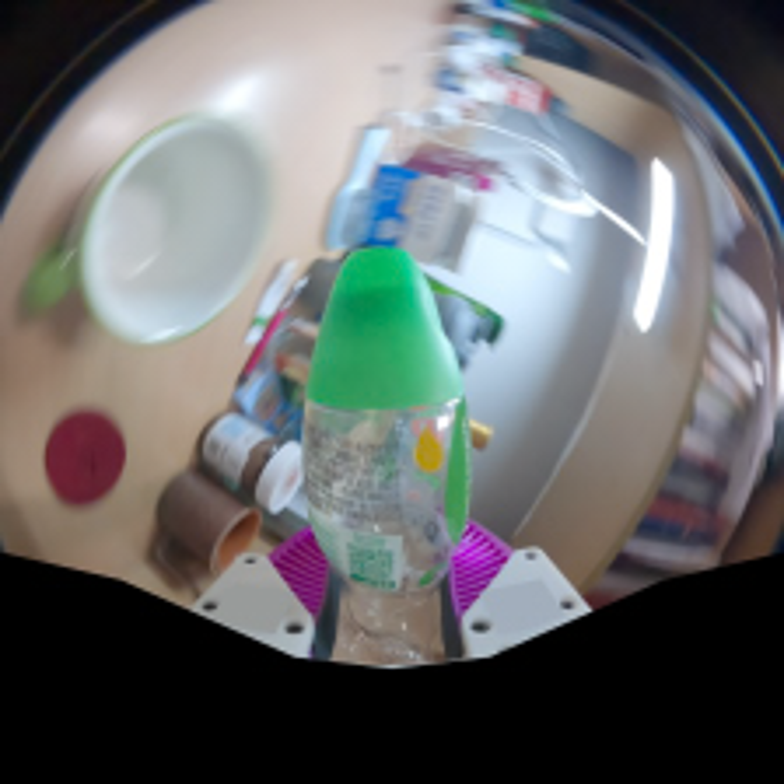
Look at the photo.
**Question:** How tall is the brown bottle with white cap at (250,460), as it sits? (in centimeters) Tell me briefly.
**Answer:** I'd say 10.4 centimetres.

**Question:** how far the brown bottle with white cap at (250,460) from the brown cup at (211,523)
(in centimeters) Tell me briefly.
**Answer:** Around 7.7 centimetres.

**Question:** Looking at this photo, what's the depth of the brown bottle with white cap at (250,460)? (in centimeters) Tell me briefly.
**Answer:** I'd say 27.2 centimetres.

